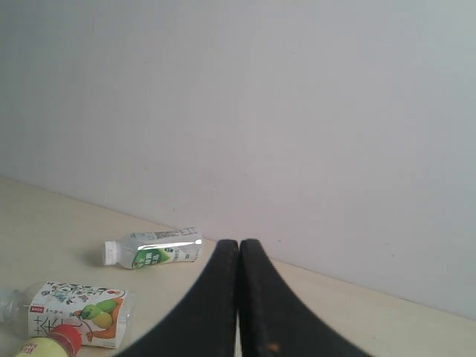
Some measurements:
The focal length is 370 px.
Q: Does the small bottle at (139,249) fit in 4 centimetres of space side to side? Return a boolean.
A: False
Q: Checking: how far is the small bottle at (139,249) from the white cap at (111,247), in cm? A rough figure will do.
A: 5 centimetres
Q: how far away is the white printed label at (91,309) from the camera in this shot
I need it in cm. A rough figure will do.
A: 47 centimetres
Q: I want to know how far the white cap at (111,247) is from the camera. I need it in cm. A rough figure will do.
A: 63 centimetres
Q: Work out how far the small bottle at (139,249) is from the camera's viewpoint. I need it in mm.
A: 637 millimetres
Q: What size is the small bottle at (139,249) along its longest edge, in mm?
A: 175 millimetres
